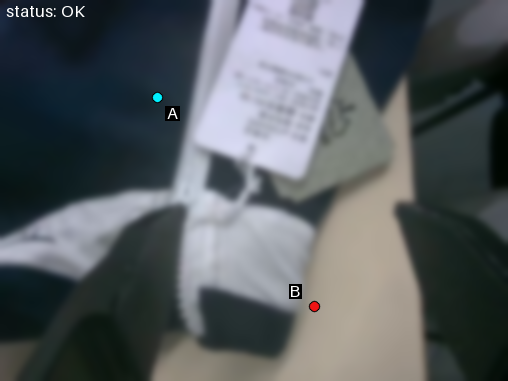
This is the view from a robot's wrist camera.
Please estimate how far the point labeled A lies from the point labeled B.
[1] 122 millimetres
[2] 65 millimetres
1
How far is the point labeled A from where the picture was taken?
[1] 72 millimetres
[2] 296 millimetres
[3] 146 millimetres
3
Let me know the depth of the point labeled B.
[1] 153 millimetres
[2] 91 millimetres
1
